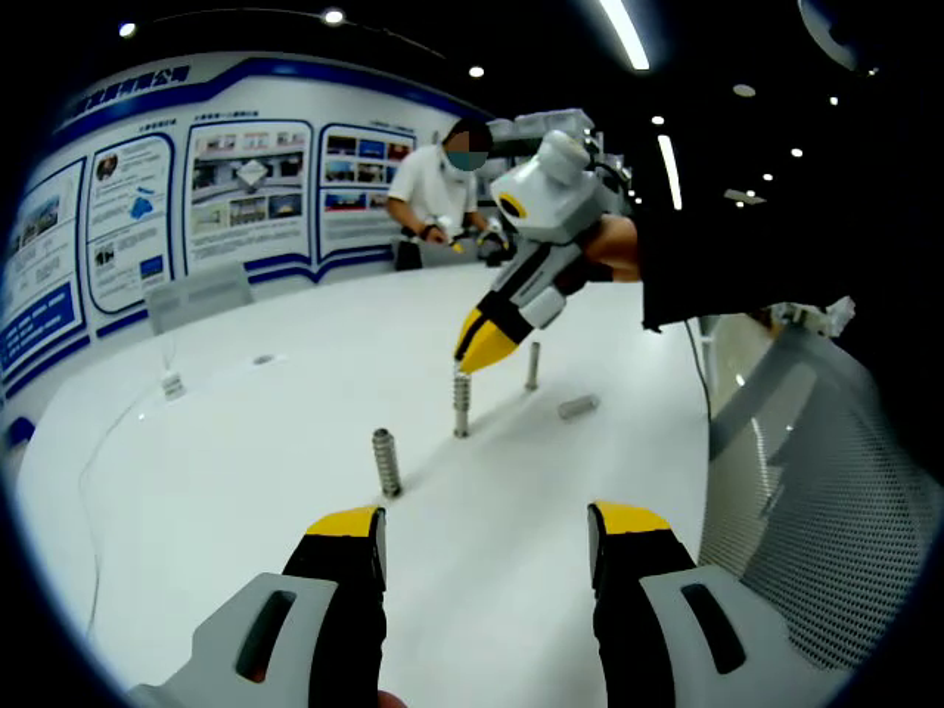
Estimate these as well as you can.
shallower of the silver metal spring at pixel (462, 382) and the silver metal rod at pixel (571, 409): silver metal spring
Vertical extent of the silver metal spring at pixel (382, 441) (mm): 59
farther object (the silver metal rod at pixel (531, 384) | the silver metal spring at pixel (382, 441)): silver metal rod
